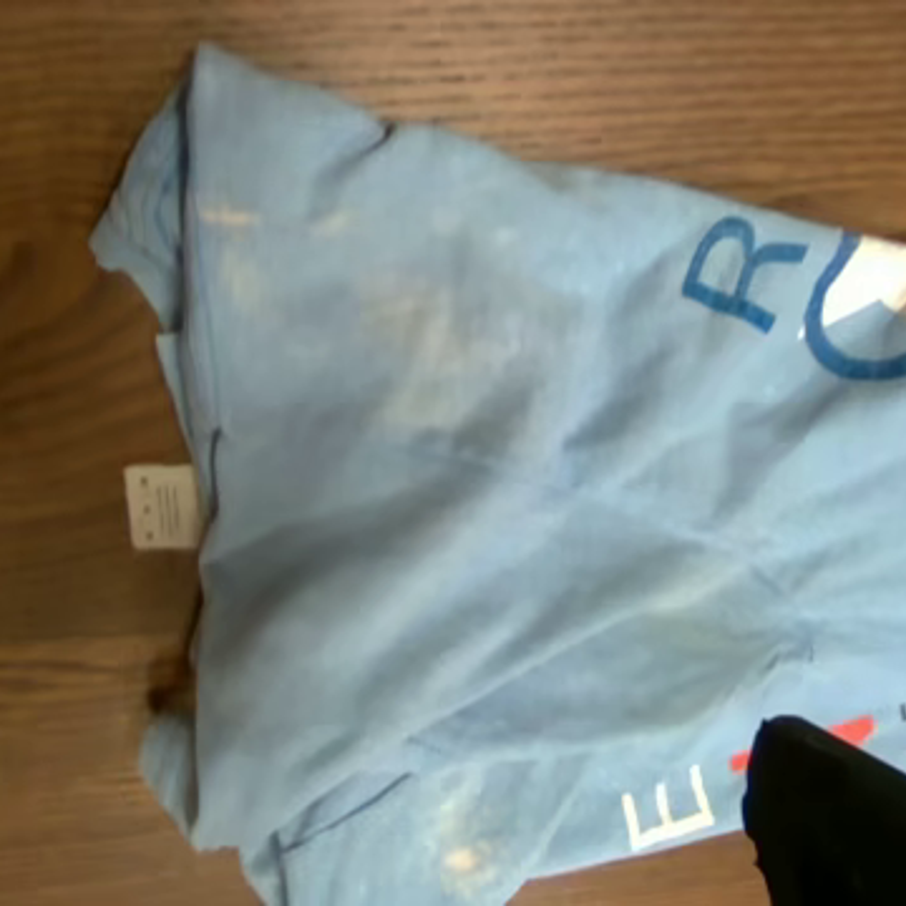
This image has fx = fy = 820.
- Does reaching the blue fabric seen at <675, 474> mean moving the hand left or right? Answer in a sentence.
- Horizontally, the blue fabric seen at <675, 474> is offset from the gripper to the right.
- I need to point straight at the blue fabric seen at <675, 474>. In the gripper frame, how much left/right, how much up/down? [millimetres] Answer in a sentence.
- The in-plane displacement from the gripper axis to the blue fabric seen at <675, 474> amounts to 101 millimetres to the right and 49 millimetres down.
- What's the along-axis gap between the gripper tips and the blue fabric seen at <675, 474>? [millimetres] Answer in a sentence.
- The gripper's remaining advance to be level with the blue fabric seen at <675, 474> is 163 millimetres.
